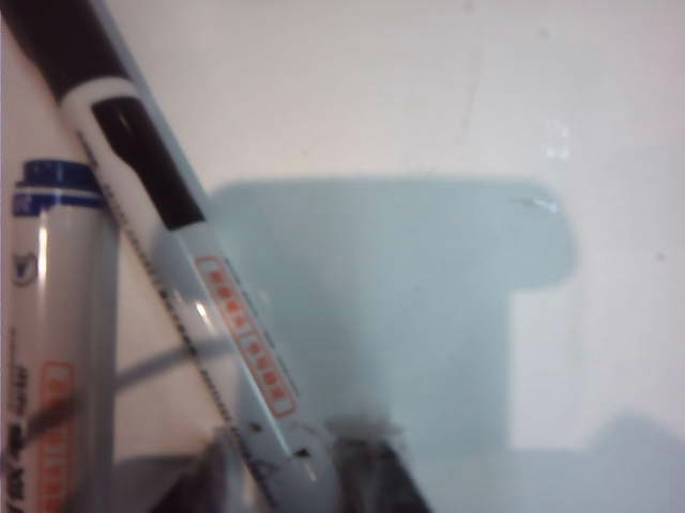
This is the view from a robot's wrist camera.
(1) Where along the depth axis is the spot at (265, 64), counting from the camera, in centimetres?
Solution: About 10.8 cm.
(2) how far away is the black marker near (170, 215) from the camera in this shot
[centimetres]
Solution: About 9.3 cm.
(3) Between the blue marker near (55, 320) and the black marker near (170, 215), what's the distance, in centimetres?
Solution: About 2.9 cm.
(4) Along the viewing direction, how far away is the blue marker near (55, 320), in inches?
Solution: About 3.6 in.
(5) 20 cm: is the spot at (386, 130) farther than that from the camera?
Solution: Nope.
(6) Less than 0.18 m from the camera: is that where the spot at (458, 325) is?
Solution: Yep.
